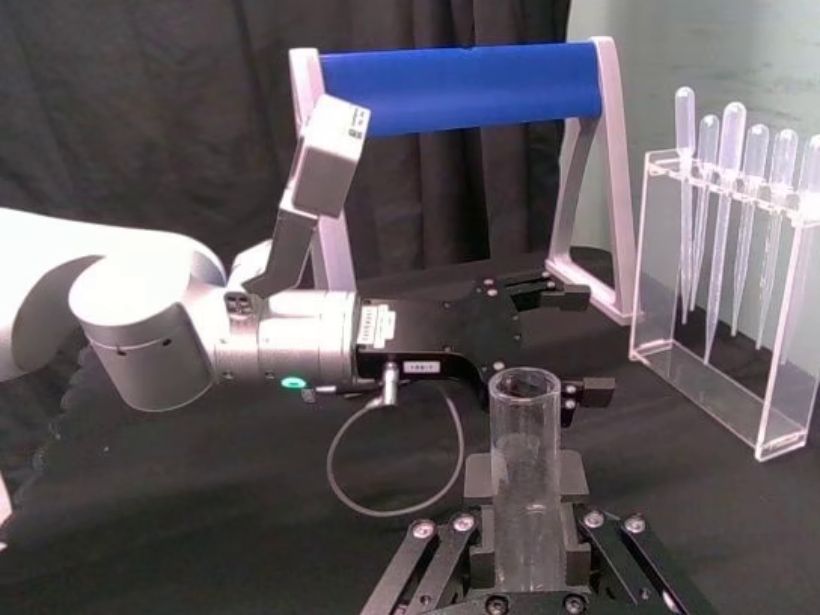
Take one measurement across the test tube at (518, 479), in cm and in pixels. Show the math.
Real span: about 1.6 cm
Edge pixels: (493, 480), (557, 479)
Apparent span = sqrt((557 - 493)^2 + (480 - 479)^2) = 64 px
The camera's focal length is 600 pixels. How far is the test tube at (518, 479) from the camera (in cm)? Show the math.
Distance = focal length * real span / apparent span = 600 * 1.6 / 64 = 15.0 cm
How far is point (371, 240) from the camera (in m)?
1.149
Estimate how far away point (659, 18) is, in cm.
104.5
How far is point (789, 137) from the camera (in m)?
0.373
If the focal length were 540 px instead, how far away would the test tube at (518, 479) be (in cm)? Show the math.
Distance = focal length * real span / apparent span = 540 * 1.6 / 64 = 13.5 cm
